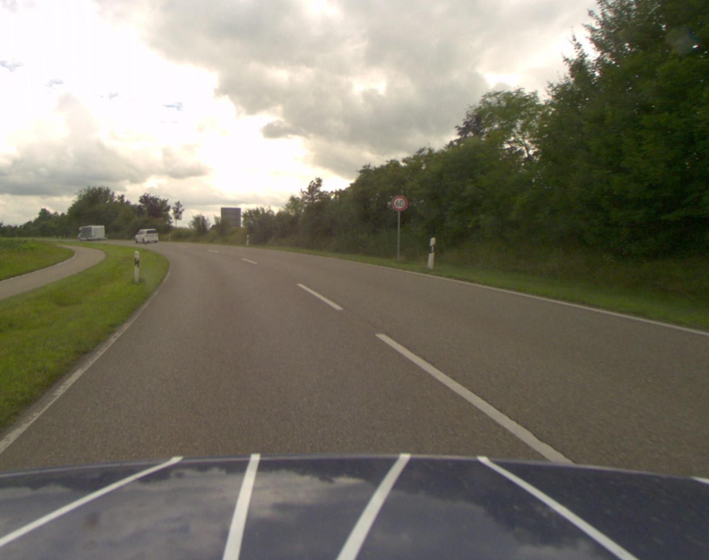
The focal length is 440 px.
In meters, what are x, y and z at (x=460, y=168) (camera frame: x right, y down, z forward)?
(4.10, -4.65, 19.26)

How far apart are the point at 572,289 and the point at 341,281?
5.72 m

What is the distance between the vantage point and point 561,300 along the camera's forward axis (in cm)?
1031

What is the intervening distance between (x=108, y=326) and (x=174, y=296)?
3697 millimetres

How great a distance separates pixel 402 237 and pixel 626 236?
10.3m

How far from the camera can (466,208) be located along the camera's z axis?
63.0 ft

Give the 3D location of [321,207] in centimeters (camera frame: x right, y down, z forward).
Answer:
(-275, -548, 3322)

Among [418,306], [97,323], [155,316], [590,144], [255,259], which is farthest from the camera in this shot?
[255,259]

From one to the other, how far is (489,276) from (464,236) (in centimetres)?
554

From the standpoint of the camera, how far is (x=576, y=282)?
1304 cm

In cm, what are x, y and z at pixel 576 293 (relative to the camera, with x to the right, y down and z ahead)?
(502, 22, 1207)

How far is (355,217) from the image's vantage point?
87.7ft

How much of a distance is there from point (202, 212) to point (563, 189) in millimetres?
52359

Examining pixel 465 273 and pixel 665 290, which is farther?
pixel 465 273

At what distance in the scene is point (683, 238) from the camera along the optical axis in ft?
41.6

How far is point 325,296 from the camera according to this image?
34.8 feet

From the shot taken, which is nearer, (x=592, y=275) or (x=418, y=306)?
(x=418, y=306)

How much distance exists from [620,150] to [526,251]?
5.13 meters

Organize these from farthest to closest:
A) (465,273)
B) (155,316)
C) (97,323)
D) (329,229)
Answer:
(329,229)
(465,273)
(155,316)
(97,323)

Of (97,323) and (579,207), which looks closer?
(97,323)

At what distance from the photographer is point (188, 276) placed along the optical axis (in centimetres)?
1559

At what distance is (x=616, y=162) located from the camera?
11.6 m

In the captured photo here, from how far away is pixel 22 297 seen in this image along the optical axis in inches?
415
